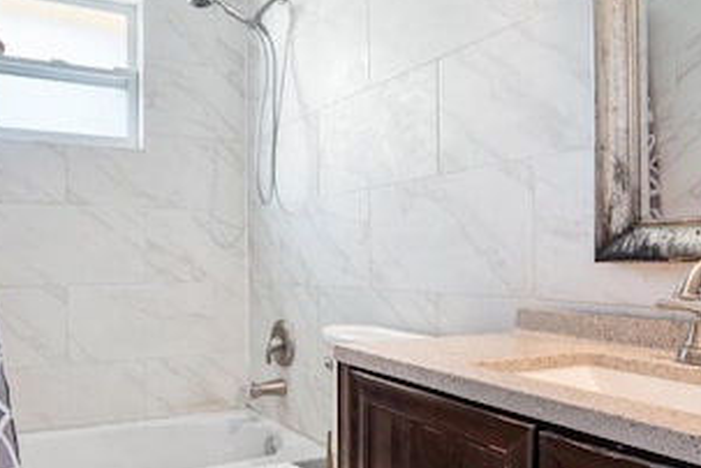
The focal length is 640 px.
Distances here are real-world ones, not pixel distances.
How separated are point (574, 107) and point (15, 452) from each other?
1.58m

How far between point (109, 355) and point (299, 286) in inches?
31.4

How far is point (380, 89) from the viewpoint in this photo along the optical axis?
193cm

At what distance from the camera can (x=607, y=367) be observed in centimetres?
116

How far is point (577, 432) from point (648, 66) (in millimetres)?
797

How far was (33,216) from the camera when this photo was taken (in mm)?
2249

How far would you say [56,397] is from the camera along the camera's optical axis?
2.26 metres

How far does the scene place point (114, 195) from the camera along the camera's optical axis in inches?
95.2

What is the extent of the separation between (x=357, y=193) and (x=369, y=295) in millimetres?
325

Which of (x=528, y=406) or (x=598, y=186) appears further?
(x=598, y=186)

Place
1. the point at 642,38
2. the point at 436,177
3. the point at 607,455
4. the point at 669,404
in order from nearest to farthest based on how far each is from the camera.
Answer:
1. the point at 607,455
2. the point at 669,404
3. the point at 642,38
4. the point at 436,177

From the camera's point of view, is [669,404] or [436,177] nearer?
[669,404]

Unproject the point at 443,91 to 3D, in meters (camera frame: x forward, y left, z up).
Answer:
(1.70, -0.23, 0.36)

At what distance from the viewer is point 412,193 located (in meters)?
1.80

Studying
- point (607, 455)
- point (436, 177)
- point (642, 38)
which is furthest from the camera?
point (436, 177)

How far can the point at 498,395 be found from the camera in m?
0.86

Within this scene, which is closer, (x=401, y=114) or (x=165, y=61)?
(x=401, y=114)

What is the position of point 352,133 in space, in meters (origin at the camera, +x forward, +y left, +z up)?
(2.06, 0.01, 0.32)

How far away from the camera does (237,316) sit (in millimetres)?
2675

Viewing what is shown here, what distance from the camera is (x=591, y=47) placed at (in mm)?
1340

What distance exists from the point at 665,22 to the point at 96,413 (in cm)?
217

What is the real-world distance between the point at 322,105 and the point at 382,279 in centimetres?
68

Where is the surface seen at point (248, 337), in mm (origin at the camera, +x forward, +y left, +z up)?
(2679, 449, -445)
